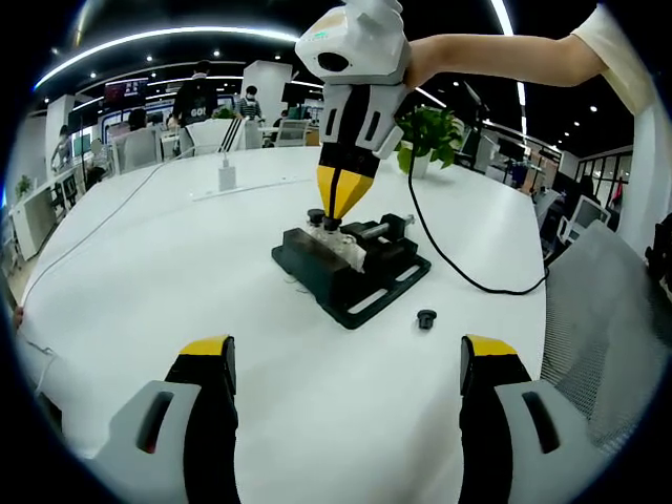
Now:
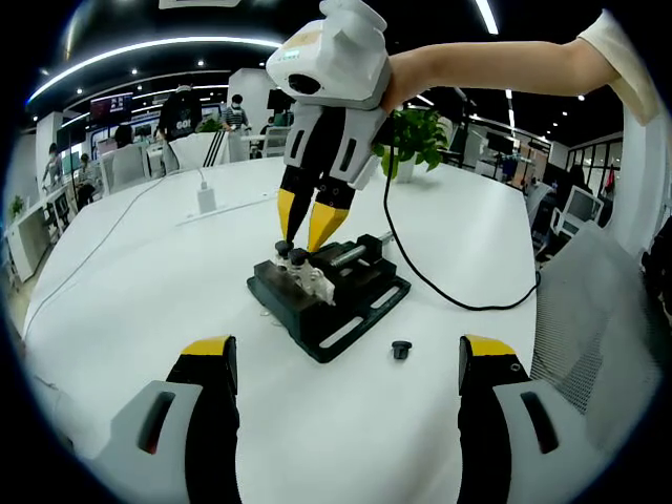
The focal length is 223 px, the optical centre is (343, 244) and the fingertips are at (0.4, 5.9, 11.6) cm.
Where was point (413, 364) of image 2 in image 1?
[437, 334]
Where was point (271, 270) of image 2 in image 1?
[301, 236]
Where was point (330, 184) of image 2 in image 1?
[355, 152]
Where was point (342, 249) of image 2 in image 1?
[366, 226]
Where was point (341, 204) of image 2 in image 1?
[366, 171]
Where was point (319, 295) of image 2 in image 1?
[349, 262]
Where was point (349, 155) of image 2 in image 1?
[373, 127]
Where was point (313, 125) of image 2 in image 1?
[344, 103]
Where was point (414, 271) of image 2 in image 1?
[436, 249]
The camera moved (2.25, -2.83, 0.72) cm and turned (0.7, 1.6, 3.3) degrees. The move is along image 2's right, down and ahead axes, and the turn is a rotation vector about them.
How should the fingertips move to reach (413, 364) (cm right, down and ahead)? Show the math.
Same point in image 1: (437, 334)
Lens distortion: too large to triangulate
Estimated depth: about 17.4 cm
Right of the camera: about 6.4 cm
Down from the camera: about 10.9 cm
Offset = (right, down, depth) - fingertips = (6.4, 10.9, 17.4) - (0.4, 5.9, 11.6) = (6.0, 5.0, 5.8) cm
If I closed now, would that point be between the fingertips? no
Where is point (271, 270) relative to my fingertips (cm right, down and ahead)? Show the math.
Same point in image 1: (301, 236)
Lens distortion: small
Without the rotation = (301, 236) rotated by (-0.7, -1.6, -3.3) degrees = (294, 241)
Parallax in y = 241 - 270 = -29 px
Pixels from centre = 241 - 244 = -3 px
Depth = (focal length * move down - pixels from centre * move ahead) / parallax = (223 * (-2.83) - (-3) * 0.72) / (-29) = (-631.09 - (-2.16)) / (-29) = -628.93 / (-29) = 21.7 cm
Right of the camera: about -7.3 cm
Down from the camera: about 2.6 cm
Offset = (right, down, depth) - fingertips = (-7.3, 2.6, 21.7) - (0.4, 5.9, 11.6) = (-7.7, -3.3, 10.1) cm
If I closed now, would that point be between the fingertips? no
